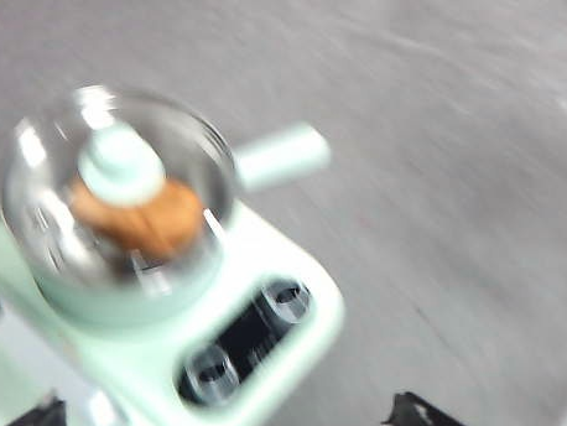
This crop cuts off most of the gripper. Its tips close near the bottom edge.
(1) How far ahead of the fingertips is the potato at pixel (135,216), measured along the gripper's pointing direction? Report lengths in cm. Digits only.
Solution: 24.5
(2) Relative to my gripper, is the potato at pixel (135,216) on the left or the right?
Solution: left
